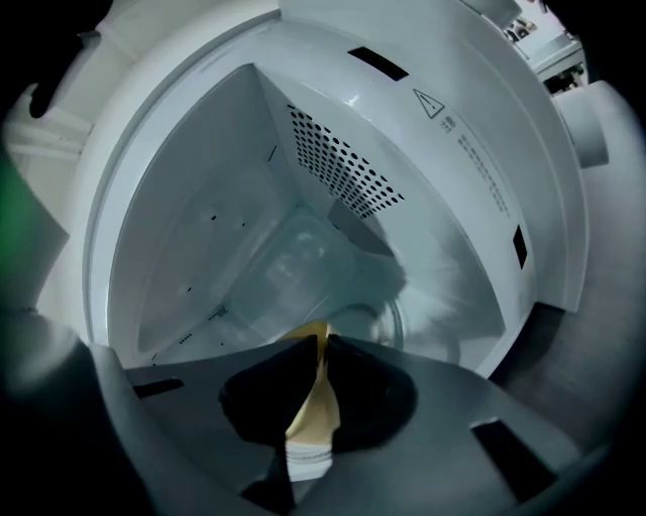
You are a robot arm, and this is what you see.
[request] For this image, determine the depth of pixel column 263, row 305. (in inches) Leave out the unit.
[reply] 11.5
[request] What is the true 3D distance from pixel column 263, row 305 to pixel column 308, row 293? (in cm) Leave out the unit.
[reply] 9.6
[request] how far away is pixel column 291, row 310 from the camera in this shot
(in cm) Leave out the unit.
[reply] 29.7
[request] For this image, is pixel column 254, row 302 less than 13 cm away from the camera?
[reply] no
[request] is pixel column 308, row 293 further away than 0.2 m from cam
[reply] yes
